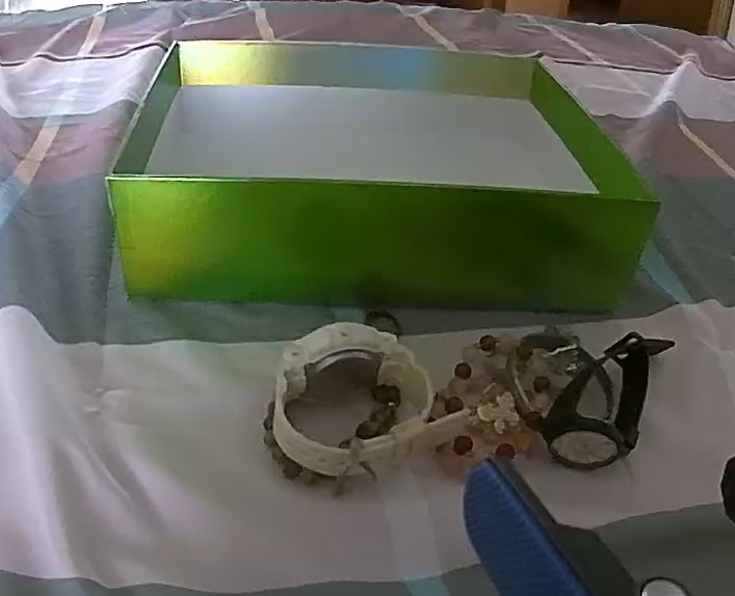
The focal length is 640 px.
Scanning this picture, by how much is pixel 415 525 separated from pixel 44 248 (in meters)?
0.25

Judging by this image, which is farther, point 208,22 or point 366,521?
point 208,22

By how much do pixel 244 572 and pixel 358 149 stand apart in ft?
1.05

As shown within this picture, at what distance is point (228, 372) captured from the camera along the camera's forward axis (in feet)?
0.94

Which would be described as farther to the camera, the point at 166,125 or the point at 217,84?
the point at 217,84

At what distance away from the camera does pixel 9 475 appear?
0.728 ft

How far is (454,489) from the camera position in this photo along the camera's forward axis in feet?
0.82

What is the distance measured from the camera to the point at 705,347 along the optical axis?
33.5 centimetres

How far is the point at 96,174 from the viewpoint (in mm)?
405

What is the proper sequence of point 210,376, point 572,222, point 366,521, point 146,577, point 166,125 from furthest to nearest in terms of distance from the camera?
point 166,125, point 572,222, point 210,376, point 366,521, point 146,577

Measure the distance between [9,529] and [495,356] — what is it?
0.723 ft

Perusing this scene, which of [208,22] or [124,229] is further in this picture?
[208,22]

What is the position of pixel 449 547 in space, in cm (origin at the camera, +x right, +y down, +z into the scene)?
(3.5, 9.4, 23.0)

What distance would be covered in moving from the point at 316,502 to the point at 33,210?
265mm

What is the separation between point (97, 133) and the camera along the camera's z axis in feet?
1.49

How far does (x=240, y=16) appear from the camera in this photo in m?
0.73

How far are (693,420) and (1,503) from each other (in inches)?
12.64

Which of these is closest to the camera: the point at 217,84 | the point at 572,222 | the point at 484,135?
the point at 572,222

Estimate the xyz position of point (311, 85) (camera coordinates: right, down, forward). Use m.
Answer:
(-0.037, -0.155, 0.451)

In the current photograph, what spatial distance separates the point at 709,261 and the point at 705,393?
13.3 cm

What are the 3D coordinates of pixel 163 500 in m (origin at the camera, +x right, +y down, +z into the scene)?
(-0.075, 0.079, 0.227)

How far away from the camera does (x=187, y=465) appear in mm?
242

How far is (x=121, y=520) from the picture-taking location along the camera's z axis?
8.50 inches
